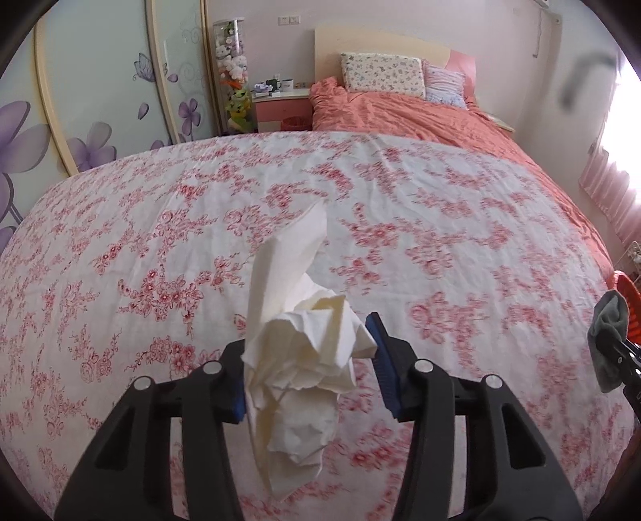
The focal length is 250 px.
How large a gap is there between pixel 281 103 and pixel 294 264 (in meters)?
1.824

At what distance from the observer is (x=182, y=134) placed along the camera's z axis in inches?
49.46

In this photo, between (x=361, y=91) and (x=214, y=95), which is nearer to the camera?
(x=361, y=91)

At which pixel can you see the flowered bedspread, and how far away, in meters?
(160, 241), 0.189 meters

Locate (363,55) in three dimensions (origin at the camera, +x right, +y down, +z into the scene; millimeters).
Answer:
(331, -1553, 1341)

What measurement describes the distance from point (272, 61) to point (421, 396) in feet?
7.339

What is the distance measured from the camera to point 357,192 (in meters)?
0.232

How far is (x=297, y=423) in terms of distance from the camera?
6.6 cm

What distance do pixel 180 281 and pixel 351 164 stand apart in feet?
0.709

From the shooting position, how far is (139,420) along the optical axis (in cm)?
4.4

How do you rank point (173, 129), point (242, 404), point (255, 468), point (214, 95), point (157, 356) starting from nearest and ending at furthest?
1. point (242, 404)
2. point (255, 468)
3. point (157, 356)
4. point (173, 129)
5. point (214, 95)

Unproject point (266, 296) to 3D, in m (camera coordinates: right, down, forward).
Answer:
(-0.017, 0.011, 0.077)

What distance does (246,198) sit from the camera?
224mm

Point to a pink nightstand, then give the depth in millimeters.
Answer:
(282, 110), 1531 millimeters

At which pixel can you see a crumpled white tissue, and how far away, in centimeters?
[298,352], 7.2 centimeters

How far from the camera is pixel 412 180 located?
9.81 inches

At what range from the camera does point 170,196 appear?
9.14 inches

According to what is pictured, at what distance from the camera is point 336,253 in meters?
0.181

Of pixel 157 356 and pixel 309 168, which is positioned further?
pixel 309 168

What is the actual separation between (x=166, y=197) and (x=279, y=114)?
1.664 m
